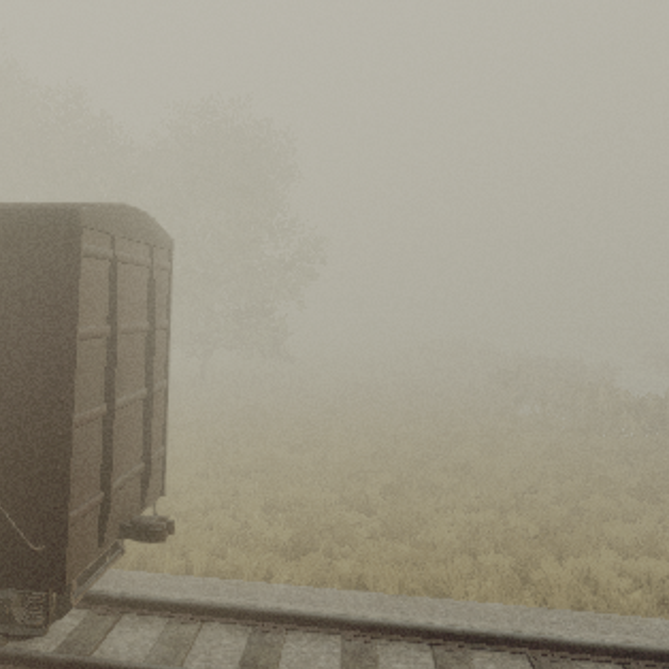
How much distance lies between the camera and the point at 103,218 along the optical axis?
7.02 m

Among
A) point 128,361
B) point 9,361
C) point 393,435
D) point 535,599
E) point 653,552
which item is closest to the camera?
point 9,361

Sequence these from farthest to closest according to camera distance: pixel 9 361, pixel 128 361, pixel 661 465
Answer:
pixel 661 465, pixel 128 361, pixel 9 361

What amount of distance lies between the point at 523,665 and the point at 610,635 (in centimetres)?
164

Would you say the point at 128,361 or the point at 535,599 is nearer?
the point at 128,361

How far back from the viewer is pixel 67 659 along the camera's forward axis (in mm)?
7367

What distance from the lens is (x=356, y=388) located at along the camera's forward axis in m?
33.3

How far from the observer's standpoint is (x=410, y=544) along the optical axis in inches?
515

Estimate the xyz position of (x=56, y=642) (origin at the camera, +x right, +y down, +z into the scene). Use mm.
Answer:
(-3244, 3462, 8146)

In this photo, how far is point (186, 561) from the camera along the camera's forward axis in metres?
11.9

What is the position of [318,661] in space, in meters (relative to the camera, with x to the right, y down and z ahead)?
(-0.26, 3.51, 8.27)

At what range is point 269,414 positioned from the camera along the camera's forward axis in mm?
26464

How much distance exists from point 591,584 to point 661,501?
679cm

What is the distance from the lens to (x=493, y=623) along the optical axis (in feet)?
32.6

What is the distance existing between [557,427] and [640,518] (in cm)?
1043

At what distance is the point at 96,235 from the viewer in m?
7.00

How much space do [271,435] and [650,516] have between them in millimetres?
10296

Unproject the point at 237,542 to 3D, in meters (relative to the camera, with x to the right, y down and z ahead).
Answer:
(-1.92, 3.77, 13.45)

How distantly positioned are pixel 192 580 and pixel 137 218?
18.2ft

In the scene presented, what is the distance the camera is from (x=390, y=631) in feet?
28.9

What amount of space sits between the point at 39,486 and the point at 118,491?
1612 mm

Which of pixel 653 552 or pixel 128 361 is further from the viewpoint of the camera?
pixel 653 552
